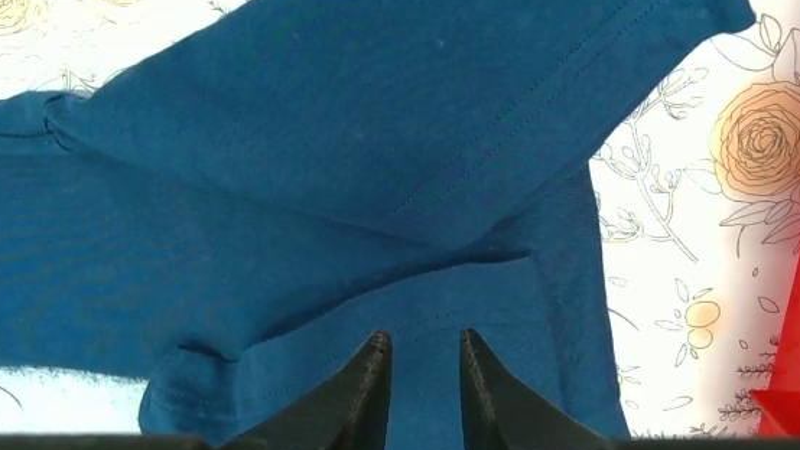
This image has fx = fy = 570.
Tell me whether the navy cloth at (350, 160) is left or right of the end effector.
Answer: Should be left.
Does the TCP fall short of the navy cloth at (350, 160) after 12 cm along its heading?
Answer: No
